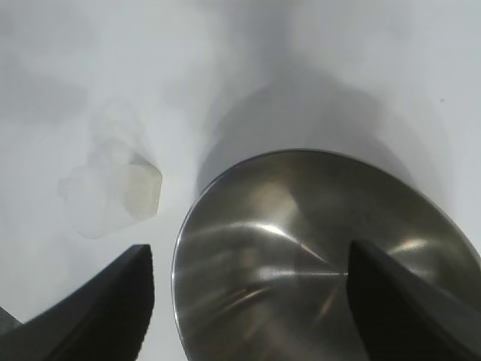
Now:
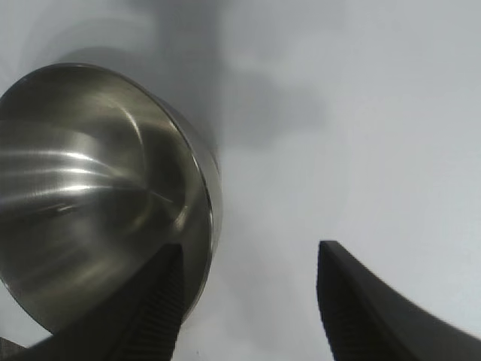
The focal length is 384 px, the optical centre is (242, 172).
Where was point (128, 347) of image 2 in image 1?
on the gripper
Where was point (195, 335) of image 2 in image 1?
out of view
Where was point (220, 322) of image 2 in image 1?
out of view
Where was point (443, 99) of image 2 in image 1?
out of view
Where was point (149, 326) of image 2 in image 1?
on the gripper
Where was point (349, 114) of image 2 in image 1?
out of view
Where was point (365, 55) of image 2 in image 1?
out of view
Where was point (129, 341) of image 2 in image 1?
on the gripper
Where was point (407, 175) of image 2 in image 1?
out of view
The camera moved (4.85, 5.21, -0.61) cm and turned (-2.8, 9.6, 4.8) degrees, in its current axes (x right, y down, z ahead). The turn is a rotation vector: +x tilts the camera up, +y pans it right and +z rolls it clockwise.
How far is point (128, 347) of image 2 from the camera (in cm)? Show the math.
In image 1: it moves with the camera, so can't triangulate
Depth ≈ 7.0 cm
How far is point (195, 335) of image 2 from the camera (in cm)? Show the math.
In image 1: out of view, so can't triangulate
Depth ≈ 35.0 cm
